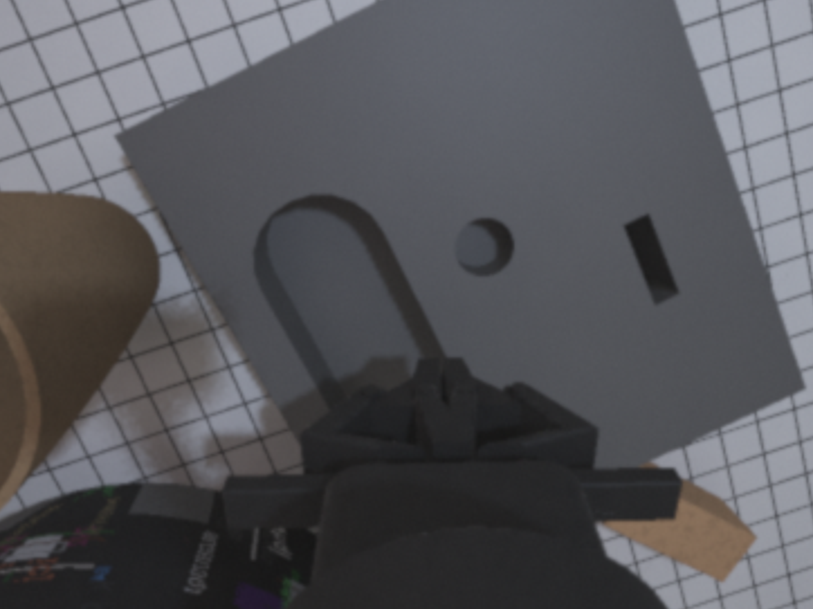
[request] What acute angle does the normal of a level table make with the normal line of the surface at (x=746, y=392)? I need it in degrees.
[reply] 0 degrees
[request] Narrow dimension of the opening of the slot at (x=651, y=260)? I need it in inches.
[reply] 0.4 in
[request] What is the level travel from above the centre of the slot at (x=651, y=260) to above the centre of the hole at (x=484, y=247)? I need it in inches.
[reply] 2.4 in
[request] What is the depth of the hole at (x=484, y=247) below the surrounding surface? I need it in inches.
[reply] 0.6 in
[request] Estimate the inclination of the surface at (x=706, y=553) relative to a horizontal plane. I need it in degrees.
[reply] 0 degrees
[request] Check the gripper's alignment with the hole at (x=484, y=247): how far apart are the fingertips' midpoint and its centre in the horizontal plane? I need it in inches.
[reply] 1.7 in
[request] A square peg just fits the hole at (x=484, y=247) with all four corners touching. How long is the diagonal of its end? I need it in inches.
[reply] 0.8 in
